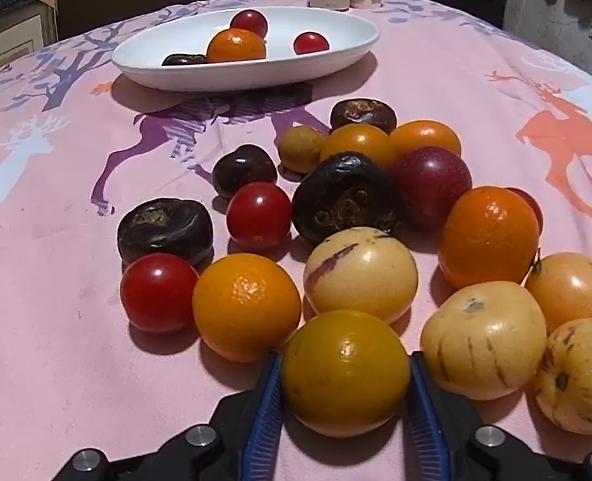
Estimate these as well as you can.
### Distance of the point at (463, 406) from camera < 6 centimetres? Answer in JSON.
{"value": false}

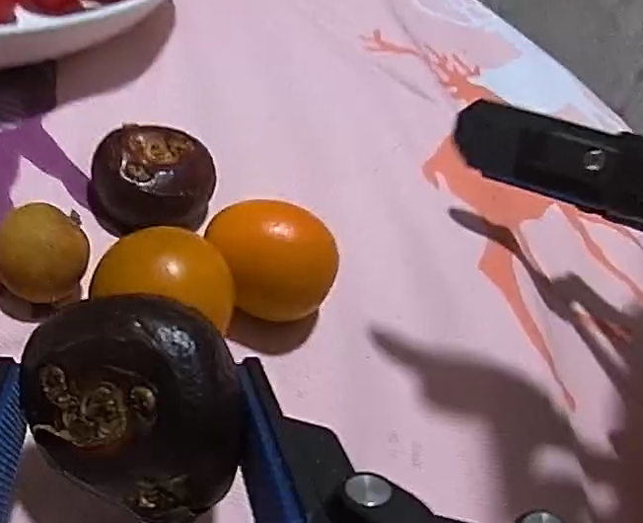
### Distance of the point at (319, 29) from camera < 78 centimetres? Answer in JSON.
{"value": true}

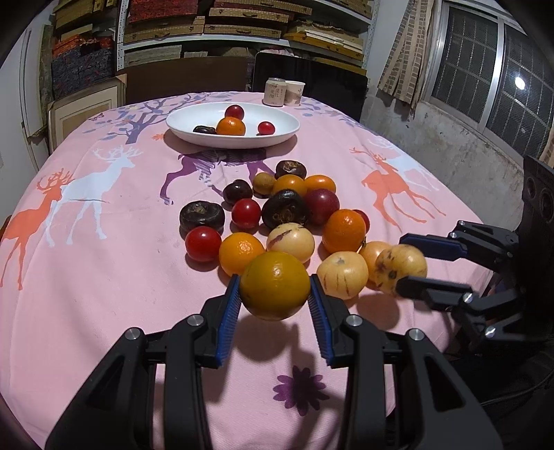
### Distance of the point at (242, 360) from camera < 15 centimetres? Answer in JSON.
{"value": true}

